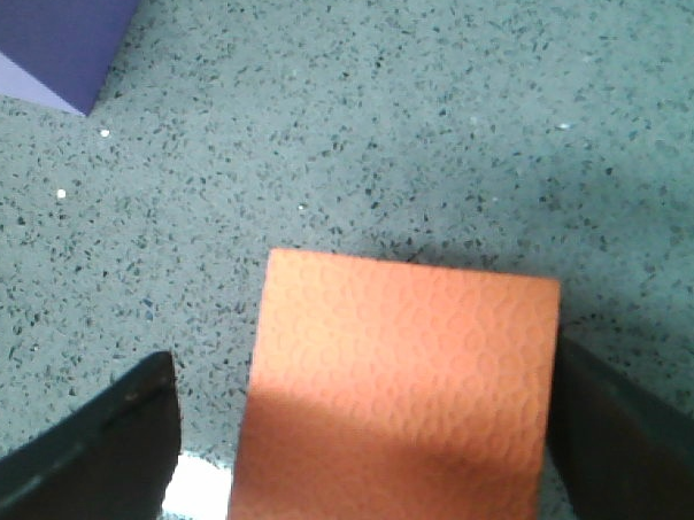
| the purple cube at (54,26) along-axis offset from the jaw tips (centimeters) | 9.2 |
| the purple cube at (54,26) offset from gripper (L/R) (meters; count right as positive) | -0.096 |
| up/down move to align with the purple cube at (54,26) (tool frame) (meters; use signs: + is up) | 0.068 |
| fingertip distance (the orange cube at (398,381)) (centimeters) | 1.0 |
